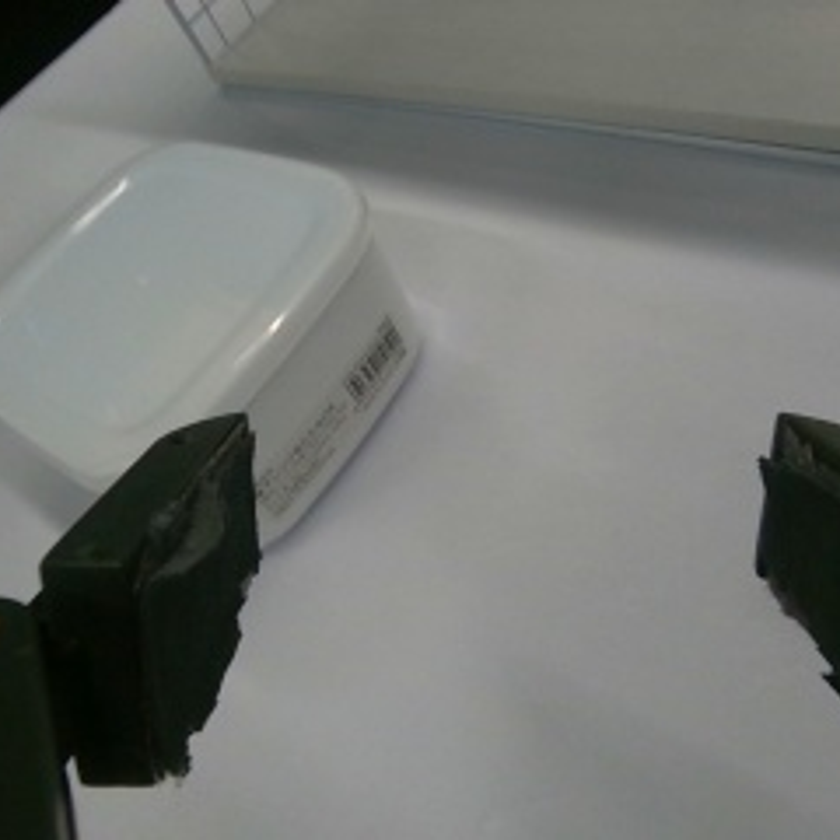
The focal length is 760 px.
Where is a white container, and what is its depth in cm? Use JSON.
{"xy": [204, 306], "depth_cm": 20.8}
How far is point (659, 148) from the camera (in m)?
0.276
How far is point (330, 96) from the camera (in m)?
0.372
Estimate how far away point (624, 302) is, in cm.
24.3
